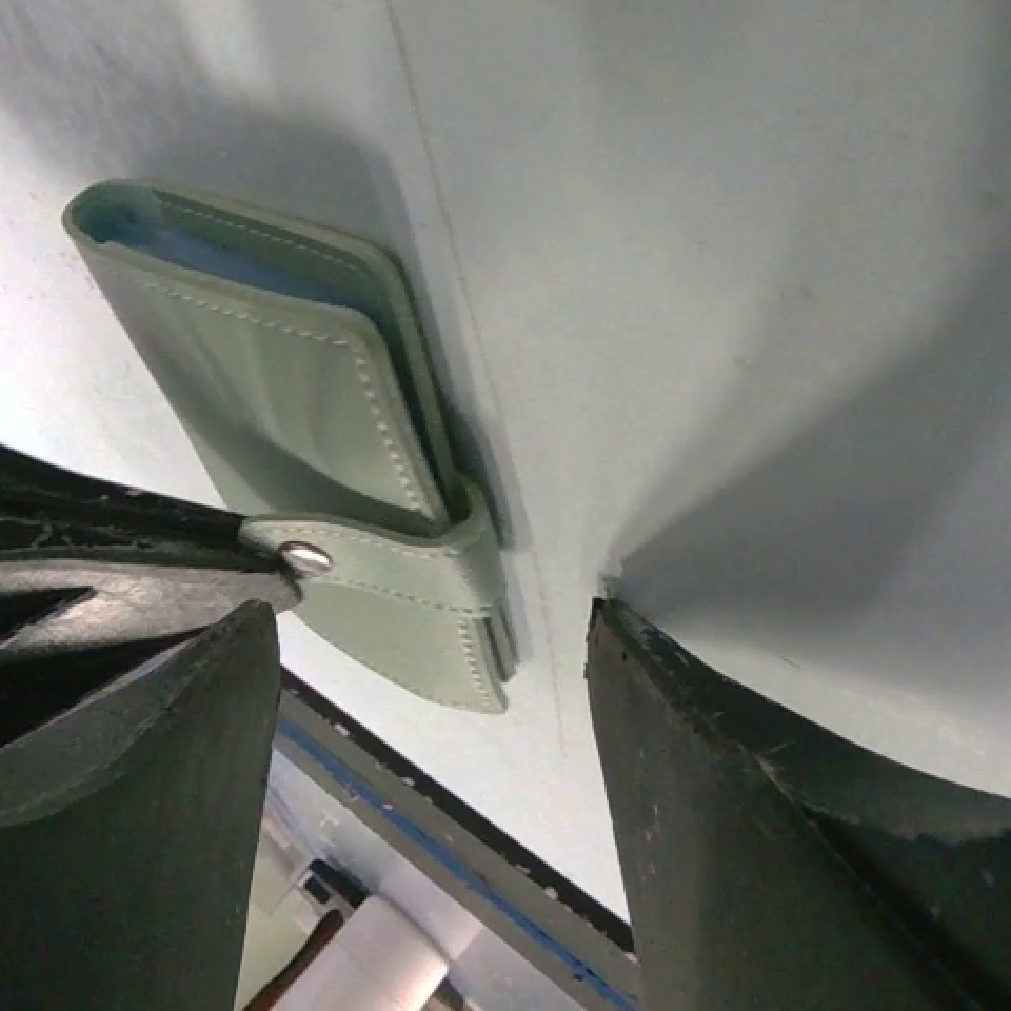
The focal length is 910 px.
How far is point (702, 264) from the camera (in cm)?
8.8
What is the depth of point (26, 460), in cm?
15.2
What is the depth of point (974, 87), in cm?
6.2
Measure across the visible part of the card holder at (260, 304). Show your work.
Real size ≈ 11.1 cm
Edge pixels: (200, 194), (501, 711)
Size in the image = √((501 − 200)² + (711 − 194)²) = 598 px
